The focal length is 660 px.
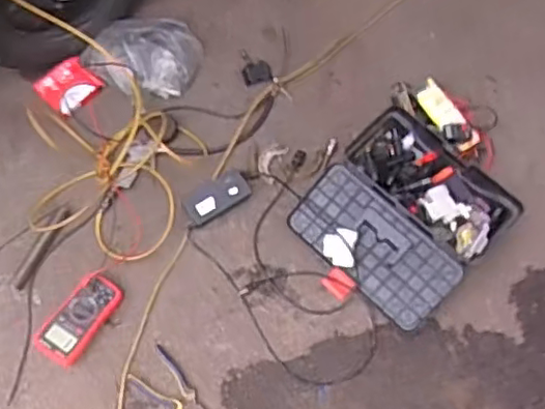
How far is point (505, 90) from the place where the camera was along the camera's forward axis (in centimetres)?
158.0

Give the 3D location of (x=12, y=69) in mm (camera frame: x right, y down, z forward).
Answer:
(-604, -314, 1503)

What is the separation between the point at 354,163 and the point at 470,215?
10.27 inches

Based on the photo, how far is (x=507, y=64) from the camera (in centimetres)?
158.2

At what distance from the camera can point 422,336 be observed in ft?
4.484

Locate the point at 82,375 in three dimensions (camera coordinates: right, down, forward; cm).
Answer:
(-37.3, 33.6, 127.7)

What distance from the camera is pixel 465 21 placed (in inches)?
63.62

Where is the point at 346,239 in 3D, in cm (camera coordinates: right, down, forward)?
(15.4, 7.3, 137.5)

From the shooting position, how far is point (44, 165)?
56.14 inches

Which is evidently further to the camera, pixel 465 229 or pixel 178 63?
pixel 178 63

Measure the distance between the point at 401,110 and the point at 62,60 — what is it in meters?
0.791

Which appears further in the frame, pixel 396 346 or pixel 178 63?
pixel 178 63

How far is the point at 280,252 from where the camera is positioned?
1407 millimetres

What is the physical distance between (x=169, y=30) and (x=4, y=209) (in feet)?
1.804

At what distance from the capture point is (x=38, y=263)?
1.360m

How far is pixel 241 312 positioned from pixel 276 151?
1.212 feet

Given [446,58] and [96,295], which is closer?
[96,295]

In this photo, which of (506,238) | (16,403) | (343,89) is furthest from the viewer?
(343,89)

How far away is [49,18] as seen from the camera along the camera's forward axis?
4.438 ft

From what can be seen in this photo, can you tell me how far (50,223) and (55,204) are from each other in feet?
0.137

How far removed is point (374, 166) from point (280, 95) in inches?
11.24

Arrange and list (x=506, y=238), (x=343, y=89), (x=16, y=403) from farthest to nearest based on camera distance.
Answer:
(x=343, y=89)
(x=506, y=238)
(x=16, y=403)

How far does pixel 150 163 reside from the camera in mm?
1419
